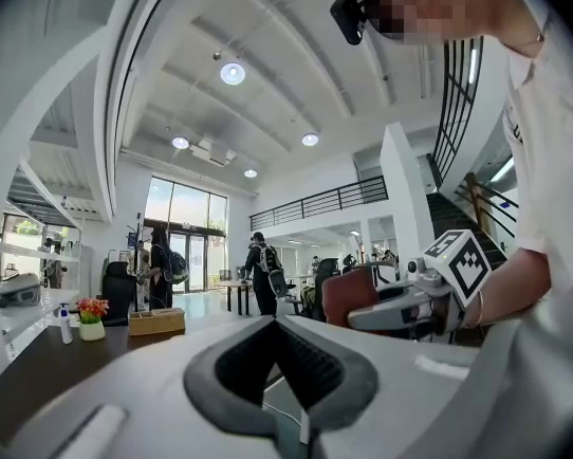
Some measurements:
Query: Please estimate how far the point at (275,222) lies from the point at (124,244).
(A) 10.46 metres
(B) 5.58 metres
Result: B
Query: How far off is the point at (173,314) from the point at (383,209)?
(A) 9.02 metres
(B) 5.01 metres
(C) 2.78 metres
Result: B
Query: Depth estimate for the point at (173,314), please.
(A) 0.67 metres
(B) 1.42 metres
(C) 2.05 metres
(D) 0.98 metres
Result: A
Query: Has the point at (318,125) got more than 3 metres of space between it and the camera?
(A) Yes
(B) No
Result: A
